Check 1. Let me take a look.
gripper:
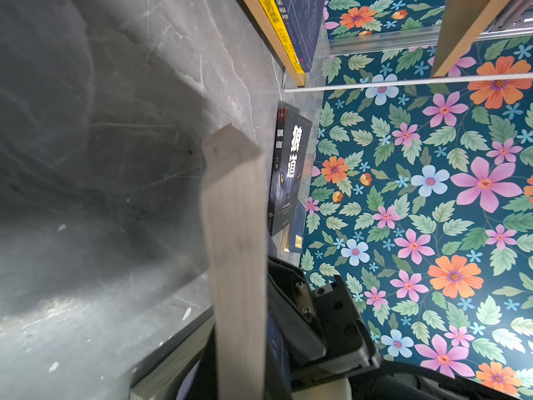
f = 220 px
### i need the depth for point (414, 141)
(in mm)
743 mm

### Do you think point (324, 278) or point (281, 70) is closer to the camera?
point (281, 70)

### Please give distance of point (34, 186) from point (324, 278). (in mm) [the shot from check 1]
885 mm

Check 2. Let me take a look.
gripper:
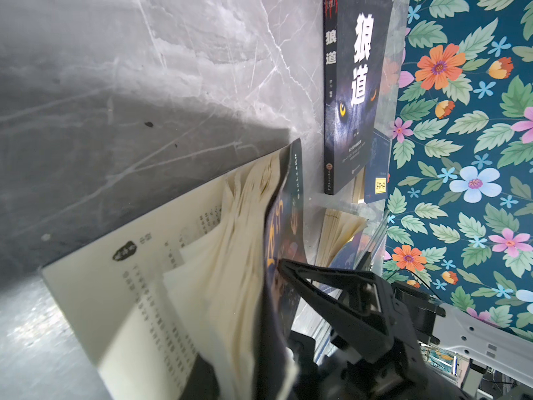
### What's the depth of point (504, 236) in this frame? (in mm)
625 mm

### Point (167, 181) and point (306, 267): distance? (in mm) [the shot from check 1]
796 mm

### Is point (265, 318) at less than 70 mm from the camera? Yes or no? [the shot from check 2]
no

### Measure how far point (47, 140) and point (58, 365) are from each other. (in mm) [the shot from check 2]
101 mm

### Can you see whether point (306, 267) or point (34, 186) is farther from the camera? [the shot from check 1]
point (306, 267)

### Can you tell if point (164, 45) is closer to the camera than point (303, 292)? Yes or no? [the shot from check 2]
yes

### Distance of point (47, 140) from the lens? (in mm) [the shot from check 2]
83 mm

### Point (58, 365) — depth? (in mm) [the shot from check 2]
96 mm

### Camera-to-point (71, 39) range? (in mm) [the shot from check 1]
97 mm

